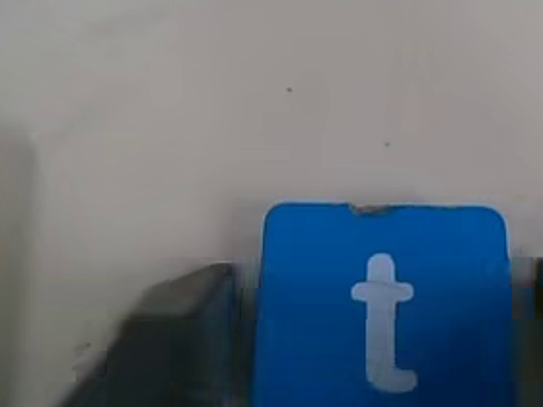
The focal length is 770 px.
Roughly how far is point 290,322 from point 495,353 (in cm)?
2.6

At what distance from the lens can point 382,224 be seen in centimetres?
10.1

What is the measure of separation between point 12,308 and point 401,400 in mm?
54

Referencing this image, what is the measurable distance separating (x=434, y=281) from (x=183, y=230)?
38mm

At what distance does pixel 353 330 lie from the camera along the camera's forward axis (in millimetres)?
96

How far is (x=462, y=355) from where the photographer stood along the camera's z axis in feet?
0.306

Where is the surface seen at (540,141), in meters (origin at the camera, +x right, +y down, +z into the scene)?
(0.041, -0.010, 0.115)

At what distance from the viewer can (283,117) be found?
0.396ft

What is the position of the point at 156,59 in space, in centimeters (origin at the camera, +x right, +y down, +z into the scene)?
(-1.8, -2.3, 12.6)

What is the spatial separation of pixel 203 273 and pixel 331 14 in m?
0.053

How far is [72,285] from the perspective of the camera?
11.0cm

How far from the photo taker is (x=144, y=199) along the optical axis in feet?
0.380

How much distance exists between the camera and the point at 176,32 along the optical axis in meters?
0.128

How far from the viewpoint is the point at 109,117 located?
0.399 ft

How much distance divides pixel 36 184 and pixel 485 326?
0.068m

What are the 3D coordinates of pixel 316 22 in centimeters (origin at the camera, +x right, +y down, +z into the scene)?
(0.8, -3.0, 12.7)

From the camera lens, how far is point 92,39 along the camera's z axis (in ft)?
0.419
